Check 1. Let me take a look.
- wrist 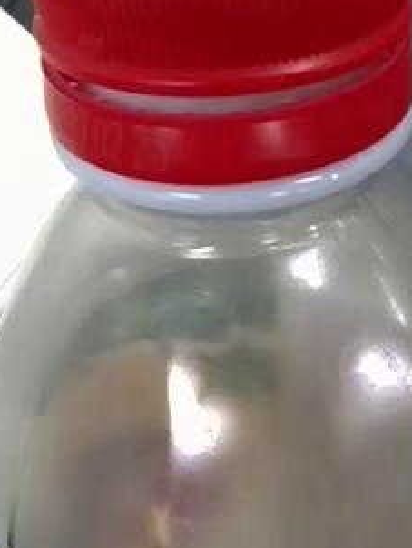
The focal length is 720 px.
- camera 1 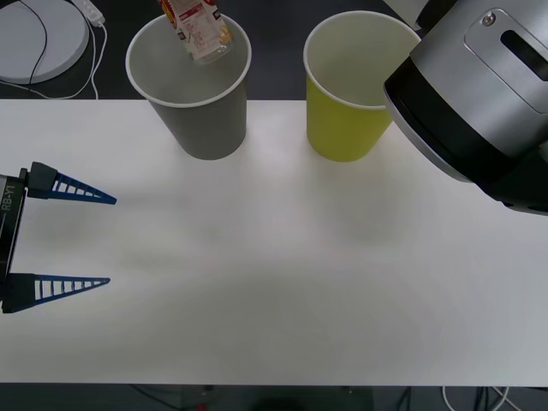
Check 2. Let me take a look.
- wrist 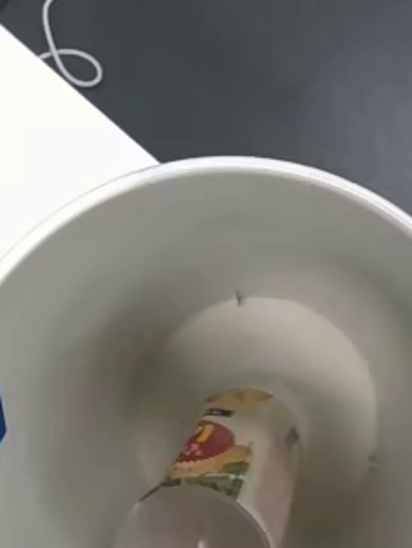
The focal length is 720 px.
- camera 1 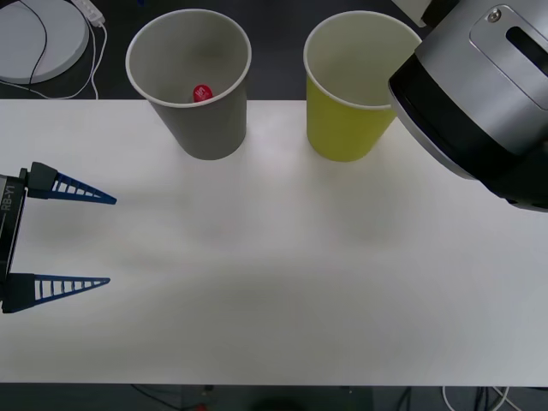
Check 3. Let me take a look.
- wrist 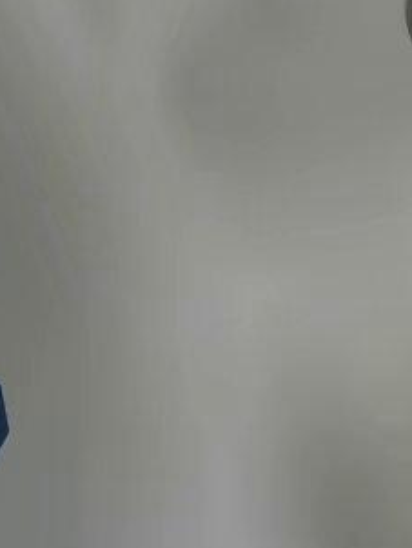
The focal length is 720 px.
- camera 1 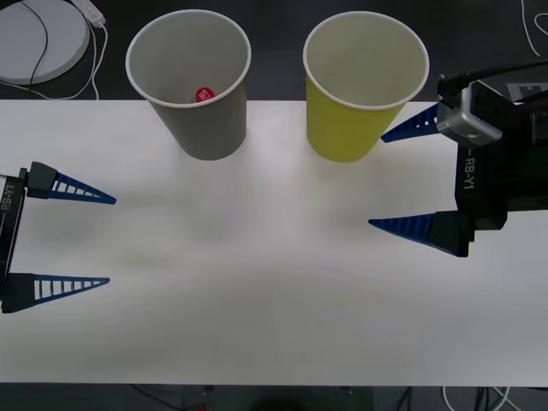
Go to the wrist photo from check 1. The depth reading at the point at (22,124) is 51.9 cm.
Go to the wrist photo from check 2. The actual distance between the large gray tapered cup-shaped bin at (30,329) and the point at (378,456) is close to 24.5 cm.
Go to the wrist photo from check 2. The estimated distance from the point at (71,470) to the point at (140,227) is 14.0 cm.
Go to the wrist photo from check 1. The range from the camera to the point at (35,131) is 51.6 cm.
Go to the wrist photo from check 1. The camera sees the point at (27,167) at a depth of 51.4 cm.
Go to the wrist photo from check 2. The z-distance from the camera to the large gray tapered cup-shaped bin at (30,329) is 30.0 cm.
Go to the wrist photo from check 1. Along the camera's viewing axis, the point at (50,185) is 50.9 cm out.
